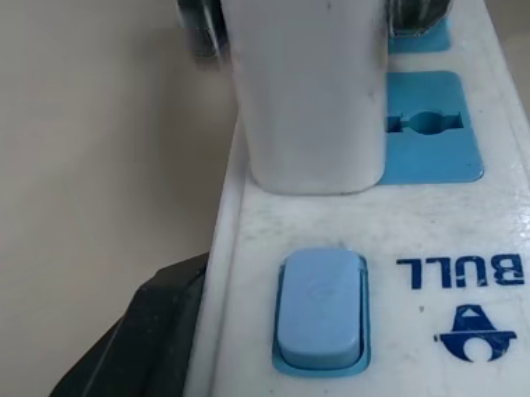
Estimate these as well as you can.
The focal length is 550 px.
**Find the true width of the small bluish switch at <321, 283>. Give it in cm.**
1.1 centimeters

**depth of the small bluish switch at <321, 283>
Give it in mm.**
77 millimeters

